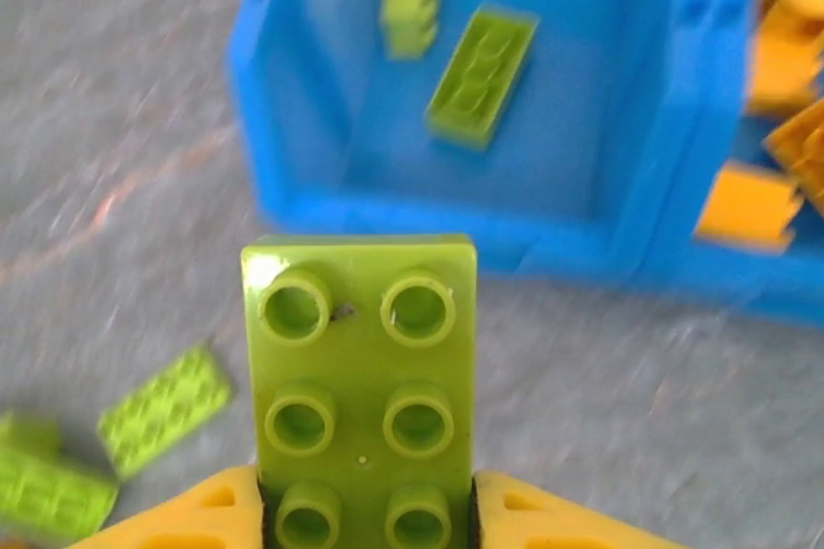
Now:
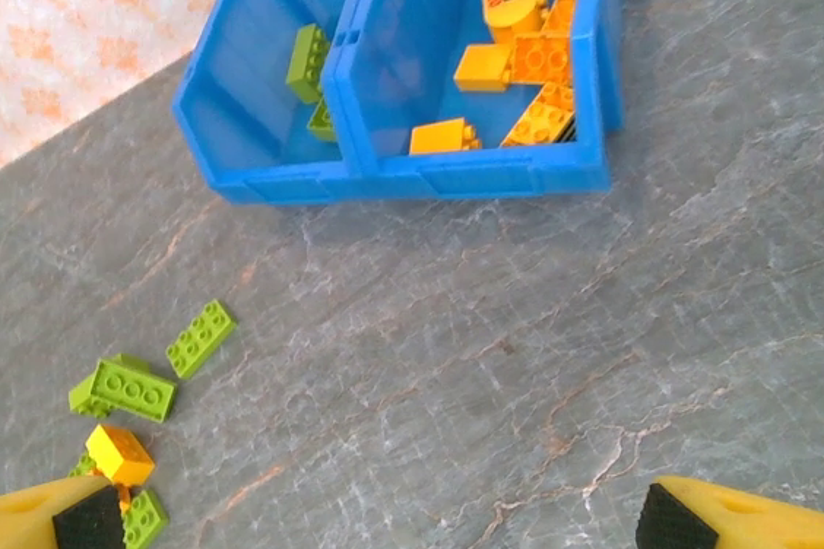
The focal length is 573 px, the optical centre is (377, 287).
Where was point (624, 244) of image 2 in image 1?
out of view
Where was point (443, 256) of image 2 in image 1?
[624, 385]
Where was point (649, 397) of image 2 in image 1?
out of view
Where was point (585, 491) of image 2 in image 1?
out of view
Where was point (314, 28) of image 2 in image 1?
out of view
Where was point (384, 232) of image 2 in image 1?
[521, 312]
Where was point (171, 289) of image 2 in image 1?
[103, 294]
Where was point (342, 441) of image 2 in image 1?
out of view
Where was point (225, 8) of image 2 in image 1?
out of view
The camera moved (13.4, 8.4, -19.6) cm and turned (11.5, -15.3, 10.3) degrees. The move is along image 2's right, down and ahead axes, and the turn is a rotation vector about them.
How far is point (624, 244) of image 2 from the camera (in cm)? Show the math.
In image 1: out of view, so can't triangulate
Depth by eye ≈ 33.9 cm
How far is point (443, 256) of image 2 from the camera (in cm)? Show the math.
In image 1: (624, 385)
Lens distortion: small
Corrected for the turn = (624, 385) rotated by (-11.5, 15.3, -10.3) degrees = (886, 466)
Shift in x = 886 − 443 = 443 px
Pixels from centre = 886 − 377 = 509 px
Depth = (focal length × move right − pixels from centre × move ahead) ÷ shift = (573 × 13.4 − 509 × (-19.6)) ÷ 443 = (7678.2 − (-9976.4)) ÷ 443 = 17654.6 ÷ 443 = 39.9 cm
